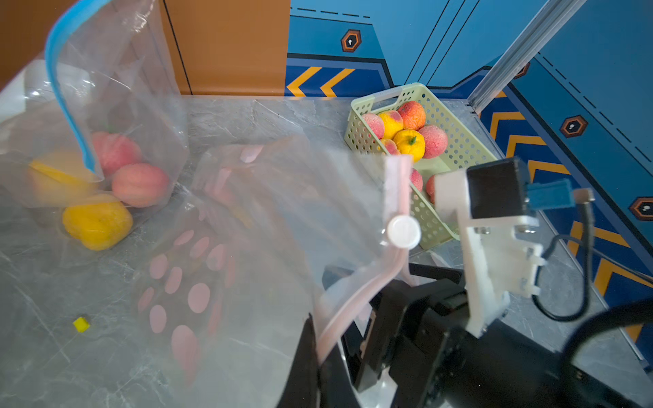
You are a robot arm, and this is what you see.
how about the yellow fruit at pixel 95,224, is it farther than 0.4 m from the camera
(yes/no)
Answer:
no
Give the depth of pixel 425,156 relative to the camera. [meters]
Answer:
Somewhere near 0.493 m.
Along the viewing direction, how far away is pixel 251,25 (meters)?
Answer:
The depth is 0.418 m.
